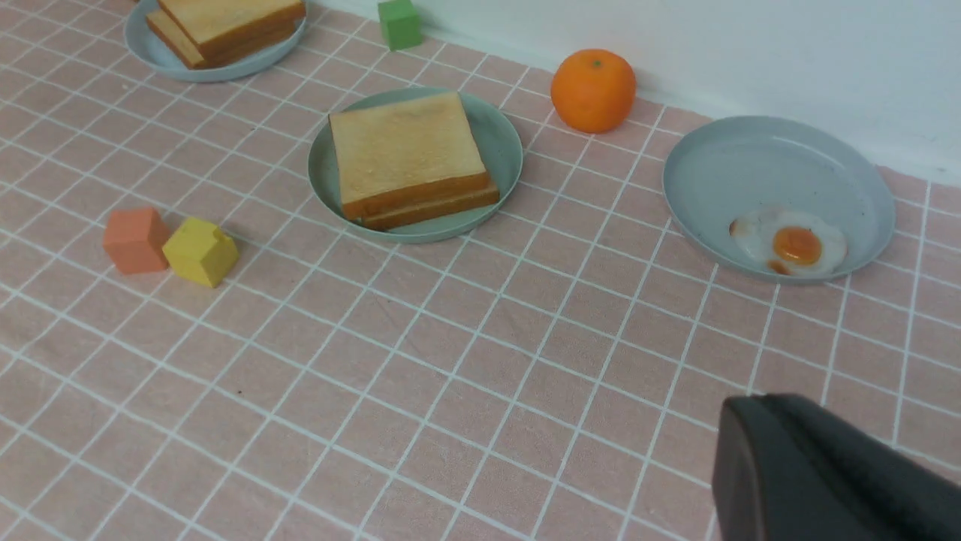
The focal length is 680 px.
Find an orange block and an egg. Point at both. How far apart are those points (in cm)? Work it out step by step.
Orange block: pixel (138, 234), depth ≈ 52.3 cm
Egg: pixel (785, 237), depth ≈ 55.5 cm
Difference in the image plane ≈ 50.8 cm
Depth difference = 55.5 - 52.3 = 3.2 cm
Straight-line distance = √(difference in the image plane² + depth difference²) = √(50.8² + 3.2²) = 50.9 cm
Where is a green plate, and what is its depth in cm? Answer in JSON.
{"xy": [492, 128], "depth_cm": 64.2}
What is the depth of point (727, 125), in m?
0.631
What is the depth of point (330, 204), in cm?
58.7
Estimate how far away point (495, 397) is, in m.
0.478
